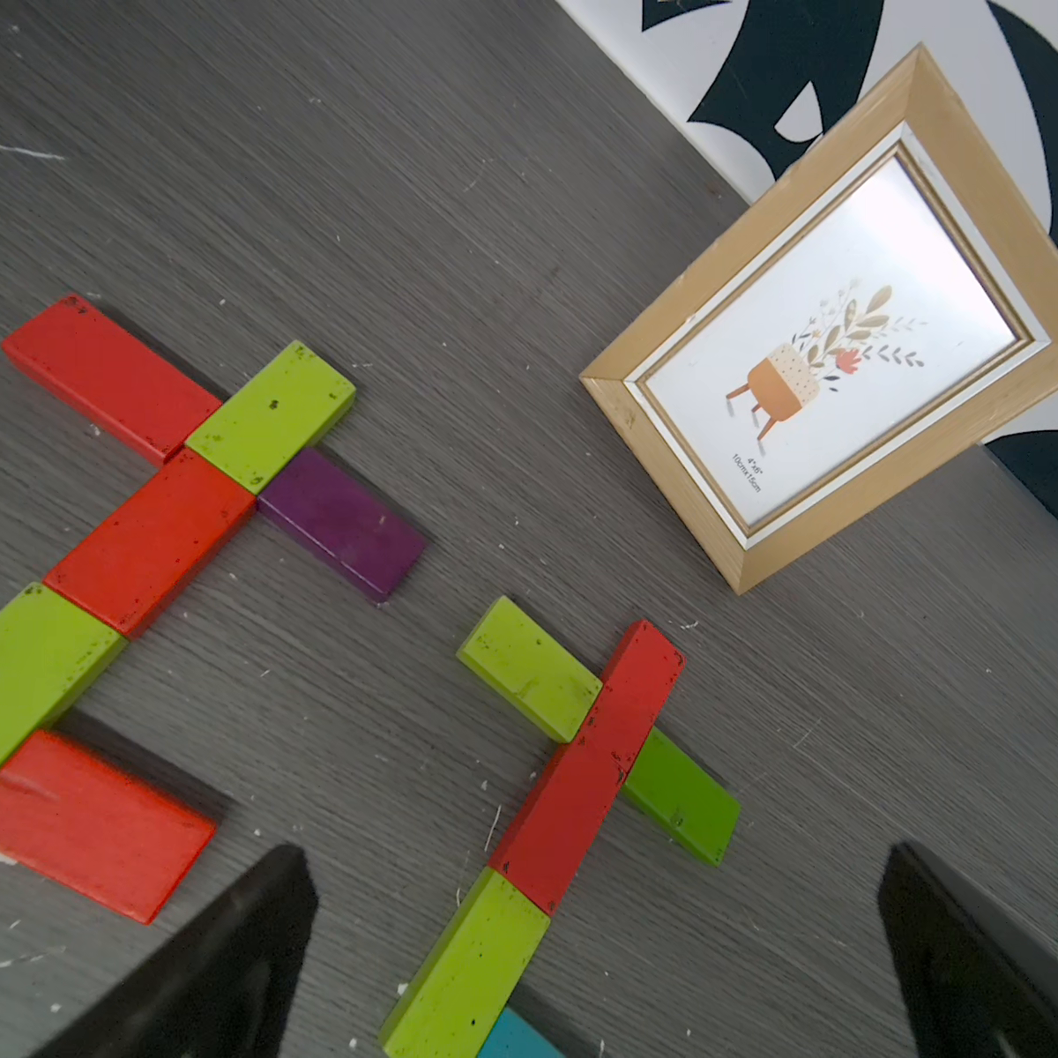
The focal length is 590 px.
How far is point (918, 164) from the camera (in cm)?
24.6
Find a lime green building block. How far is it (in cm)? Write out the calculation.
Position in the image: (442, 1019)
Opposite edges: (428, 955), (505, 1004)
Size in pixels = √((505 − 428)² + (1004 − 955)²) = 91 px
Actual size ≈ 3.3 cm
Distance from the camera = focal length × actual size / size in pixels = 590 × 3.3 / 91 = 21.4 cm
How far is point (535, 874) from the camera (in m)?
0.230
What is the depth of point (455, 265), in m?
0.313
